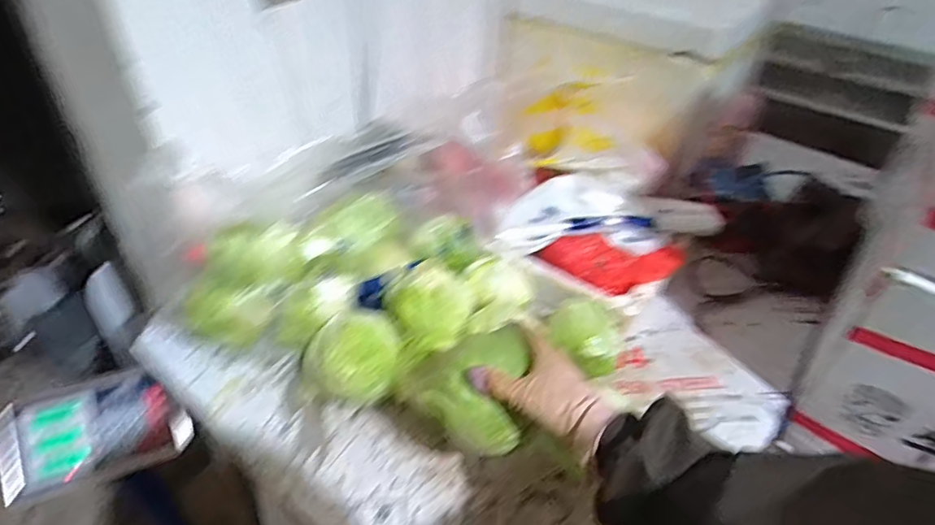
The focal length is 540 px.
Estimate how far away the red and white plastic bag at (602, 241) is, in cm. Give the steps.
Opposite edges: (519, 197), (675, 270)
Actual size ≈ 26.5 cm
Size in pixels = √((675 - 519)² + (270 - 197)²) = 172 px
Depth = focal length × actual size / size in pixels = 540 × 26.5 / 172 = 83.2 cm
